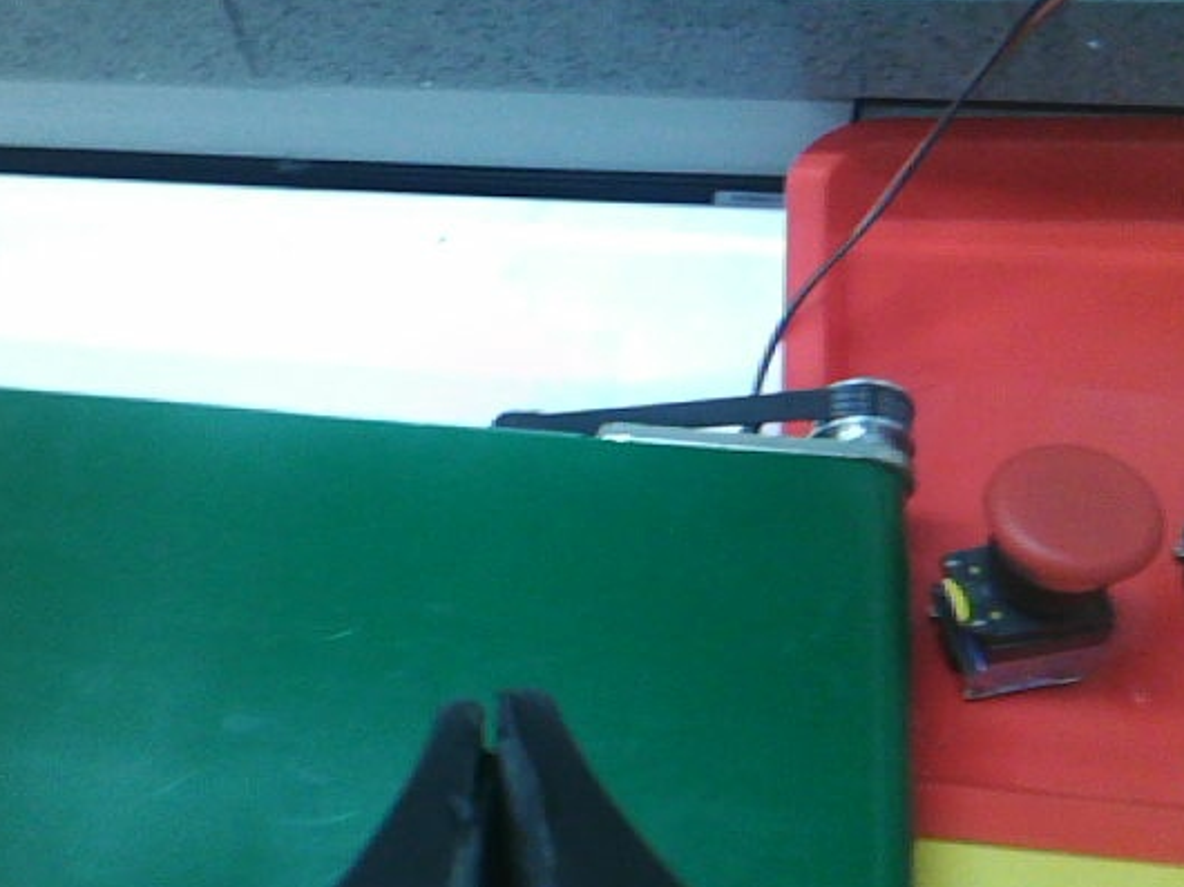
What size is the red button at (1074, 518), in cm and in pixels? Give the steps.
Real span ≈ 3.6 cm
Edges: (1074, 445), (1074, 593)
Span in pixels = 593 − 445 = 148 px
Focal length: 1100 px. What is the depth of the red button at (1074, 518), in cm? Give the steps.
Depth = focal length × real span ÷ span in pixels = 1100 × 3.6 ÷ 148 = 26.8 cm
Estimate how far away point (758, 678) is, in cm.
24.8
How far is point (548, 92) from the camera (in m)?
0.405
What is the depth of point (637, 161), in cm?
43.3
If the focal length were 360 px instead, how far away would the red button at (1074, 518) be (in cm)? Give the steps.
Depth = focal length × real span ÷ span in pixels = 360 × 3.6 ÷ 148 = 8.8 cm
